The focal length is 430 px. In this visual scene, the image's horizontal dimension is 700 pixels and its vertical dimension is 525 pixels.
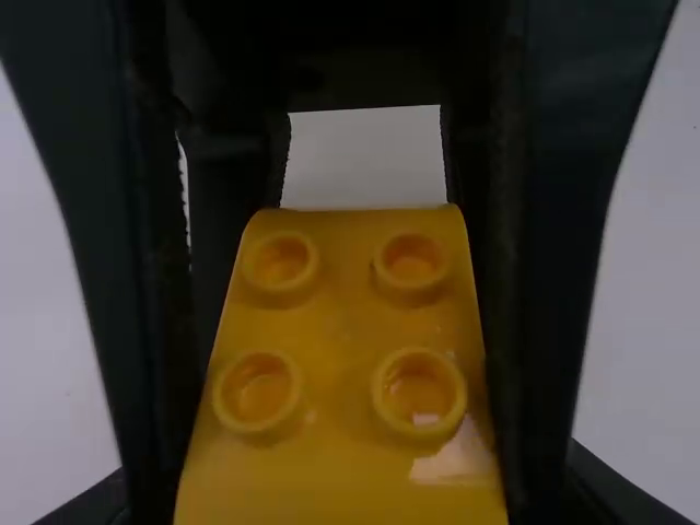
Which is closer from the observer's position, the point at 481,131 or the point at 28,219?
the point at 481,131

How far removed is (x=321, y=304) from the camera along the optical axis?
0.053 metres

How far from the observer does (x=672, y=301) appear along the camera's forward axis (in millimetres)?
120

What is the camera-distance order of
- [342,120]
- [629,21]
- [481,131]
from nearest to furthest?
[629,21]
[481,131]
[342,120]

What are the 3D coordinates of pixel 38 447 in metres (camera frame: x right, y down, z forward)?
(-0.080, 0.045, 0.106)

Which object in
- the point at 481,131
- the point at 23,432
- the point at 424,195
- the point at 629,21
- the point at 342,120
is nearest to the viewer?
the point at 629,21

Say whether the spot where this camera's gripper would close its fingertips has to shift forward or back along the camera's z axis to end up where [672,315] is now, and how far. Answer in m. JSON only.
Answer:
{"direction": "forward", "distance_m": 0.023}

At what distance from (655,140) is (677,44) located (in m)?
0.081

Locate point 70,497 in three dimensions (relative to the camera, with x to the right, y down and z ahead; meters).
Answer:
(-0.067, 0.054, 0.098)

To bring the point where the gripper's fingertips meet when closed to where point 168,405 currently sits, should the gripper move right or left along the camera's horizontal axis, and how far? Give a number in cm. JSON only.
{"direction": "left", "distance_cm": 2.1}

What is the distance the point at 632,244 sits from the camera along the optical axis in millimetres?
134

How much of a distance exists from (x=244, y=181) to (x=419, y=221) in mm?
38

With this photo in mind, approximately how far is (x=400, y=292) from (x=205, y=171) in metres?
0.052

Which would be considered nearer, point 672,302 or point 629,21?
point 629,21

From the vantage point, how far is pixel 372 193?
0.154 m

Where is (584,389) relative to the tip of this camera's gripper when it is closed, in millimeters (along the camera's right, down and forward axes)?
(56, -3, 12)

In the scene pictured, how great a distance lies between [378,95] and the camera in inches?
3.93

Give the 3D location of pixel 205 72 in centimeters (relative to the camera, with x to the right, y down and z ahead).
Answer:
(-2.7, -3.4, 7.4)

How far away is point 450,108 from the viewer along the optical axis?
9.1cm

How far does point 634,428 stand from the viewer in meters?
0.100

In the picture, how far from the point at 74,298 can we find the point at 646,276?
176 mm

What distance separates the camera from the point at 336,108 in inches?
4.10

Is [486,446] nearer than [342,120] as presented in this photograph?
Yes

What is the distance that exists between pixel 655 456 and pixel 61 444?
14.3cm

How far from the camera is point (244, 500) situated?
44 mm

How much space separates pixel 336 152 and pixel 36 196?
0.387ft

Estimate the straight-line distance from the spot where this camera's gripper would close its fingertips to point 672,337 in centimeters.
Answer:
8.7
